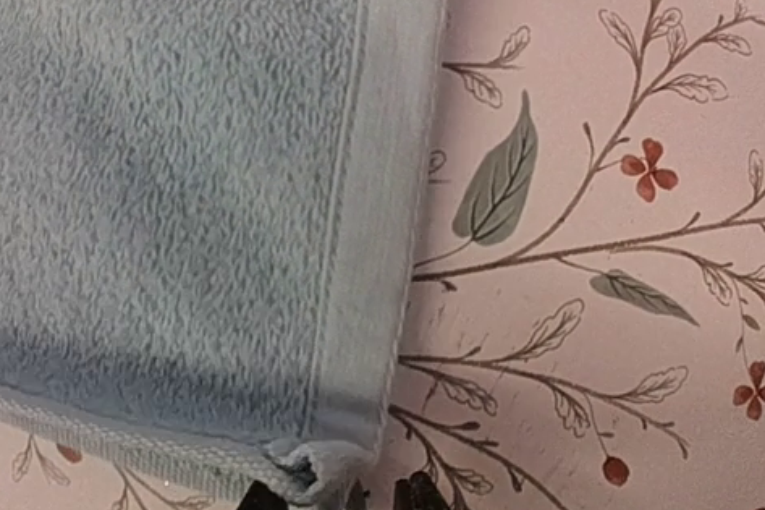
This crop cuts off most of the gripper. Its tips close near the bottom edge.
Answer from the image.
**How far past the fingertips, in the pointing direction, is the towel at (x=125, y=99)?**
Approx. 54 millimetres.

**In this wrist-cam shot, is the towel at (x=125, y=99) on the left or the right side of the fingers?**
Left.

